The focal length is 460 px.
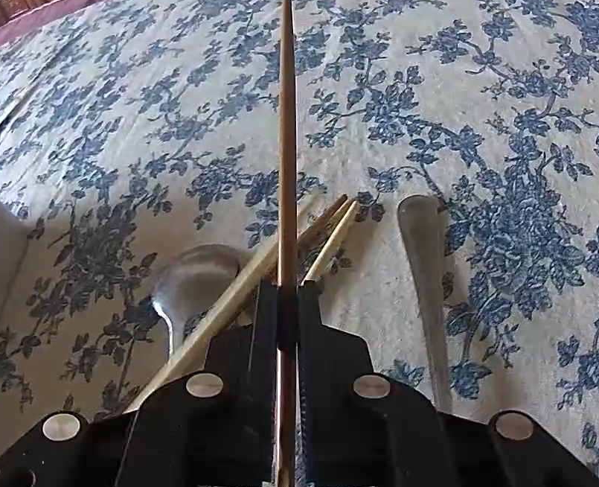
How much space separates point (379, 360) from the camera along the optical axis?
0.573 ft

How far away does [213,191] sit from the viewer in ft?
0.84

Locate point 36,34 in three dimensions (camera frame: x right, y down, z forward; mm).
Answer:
(-419, -319, 585)

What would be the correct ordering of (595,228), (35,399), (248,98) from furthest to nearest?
1. (248,98)
2. (35,399)
3. (595,228)

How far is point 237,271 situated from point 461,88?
0.16 meters

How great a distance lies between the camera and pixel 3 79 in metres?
0.52

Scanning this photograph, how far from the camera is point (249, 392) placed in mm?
83

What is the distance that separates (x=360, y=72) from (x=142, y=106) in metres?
0.17

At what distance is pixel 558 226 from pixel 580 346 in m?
0.06

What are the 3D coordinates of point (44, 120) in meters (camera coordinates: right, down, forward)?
(-0.250, -0.114, 0.386)

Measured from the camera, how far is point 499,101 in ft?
0.76

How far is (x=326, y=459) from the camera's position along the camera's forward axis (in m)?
0.07

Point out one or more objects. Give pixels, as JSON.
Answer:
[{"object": "dark brown chopstick", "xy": [286, 143]}]

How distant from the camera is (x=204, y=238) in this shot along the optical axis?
0.24 m

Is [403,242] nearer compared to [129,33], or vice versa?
[403,242]

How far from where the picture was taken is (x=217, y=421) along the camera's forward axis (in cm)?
7.7

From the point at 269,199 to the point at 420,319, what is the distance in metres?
0.10

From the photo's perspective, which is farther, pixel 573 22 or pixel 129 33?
pixel 129 33
